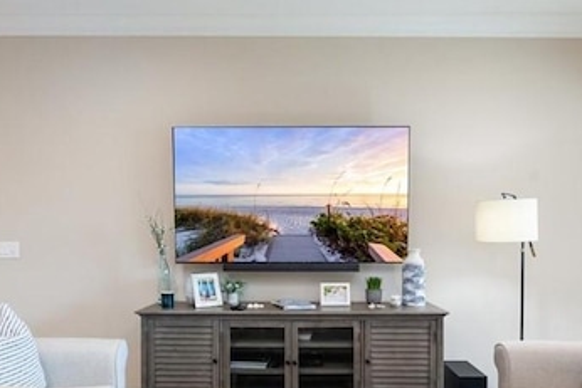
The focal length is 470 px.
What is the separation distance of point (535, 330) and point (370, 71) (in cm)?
214

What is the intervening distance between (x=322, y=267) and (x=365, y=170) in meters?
0.72

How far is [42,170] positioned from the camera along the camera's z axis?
335 cm

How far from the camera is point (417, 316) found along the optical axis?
2.73m

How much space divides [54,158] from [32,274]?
82 centimetres

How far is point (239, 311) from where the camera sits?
111 inches

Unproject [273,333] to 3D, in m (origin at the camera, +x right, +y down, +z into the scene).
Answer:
(-0.11, 0.86, 2.82)

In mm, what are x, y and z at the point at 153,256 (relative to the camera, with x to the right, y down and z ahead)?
(-953, 444, 3292)

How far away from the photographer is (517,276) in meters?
3.24

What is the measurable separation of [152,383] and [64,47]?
7.78ft

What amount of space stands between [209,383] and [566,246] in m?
2.57

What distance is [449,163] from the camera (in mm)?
3329

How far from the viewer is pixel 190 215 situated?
3207 millimetres

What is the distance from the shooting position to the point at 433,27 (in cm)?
336

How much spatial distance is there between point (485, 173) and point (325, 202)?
1.14 meters

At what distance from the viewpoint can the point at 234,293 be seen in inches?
119

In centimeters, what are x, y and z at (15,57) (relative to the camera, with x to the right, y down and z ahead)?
(-191, -93, 343)

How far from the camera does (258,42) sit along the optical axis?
135 inches
